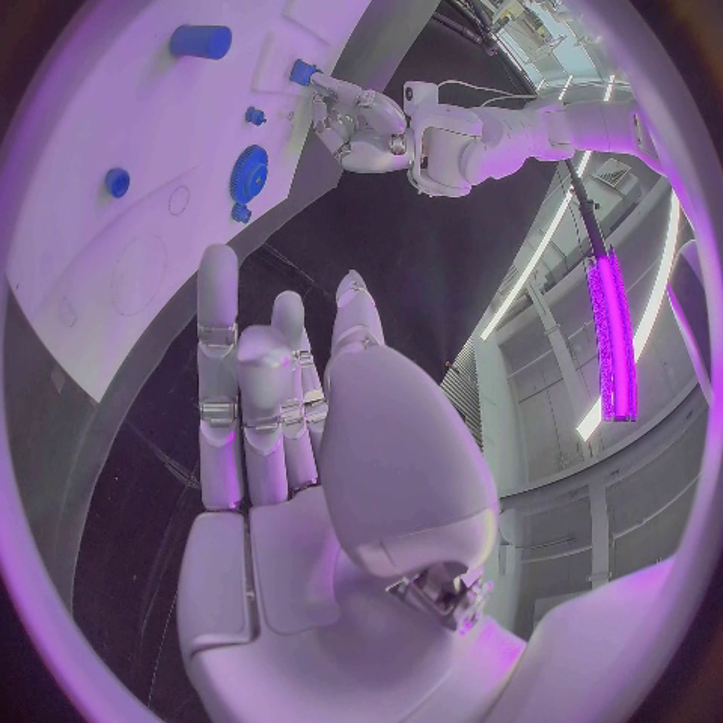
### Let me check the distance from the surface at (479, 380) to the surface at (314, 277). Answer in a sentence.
A string stretched from the surface at (479, 380) to the surface at (314, 277) would measure 167.4 cm.

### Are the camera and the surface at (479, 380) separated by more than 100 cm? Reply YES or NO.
YES.

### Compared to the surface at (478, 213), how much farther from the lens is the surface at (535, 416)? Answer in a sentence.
The difference in camera distance, the surface at (535, 416) minus the surface at (478, 213), is 98.1 cm.

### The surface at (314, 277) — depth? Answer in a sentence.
Relative to the camera, the surface at (314, 277) sits at a depth of 96.6 cm.

